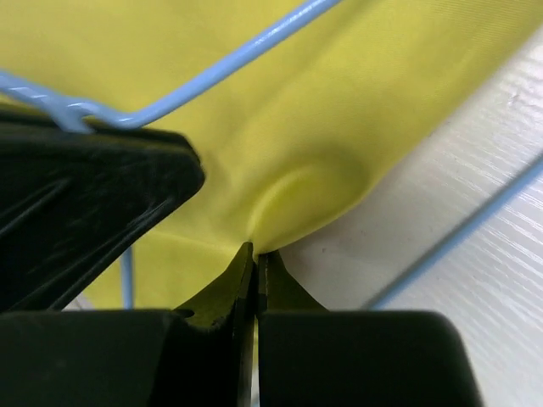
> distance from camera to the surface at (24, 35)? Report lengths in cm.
Somewhere near 18.9 centimeters.
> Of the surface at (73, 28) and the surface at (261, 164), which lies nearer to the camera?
The surface at (261, 164) is closest.
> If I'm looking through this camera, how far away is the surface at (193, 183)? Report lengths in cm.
Looks like 10.2 centimeters.
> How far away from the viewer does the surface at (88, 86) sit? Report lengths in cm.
Its depth is about 18.0 centimeters.
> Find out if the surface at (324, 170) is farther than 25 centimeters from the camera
no
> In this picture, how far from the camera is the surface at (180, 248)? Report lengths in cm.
Maybe 16.9 centimeters.
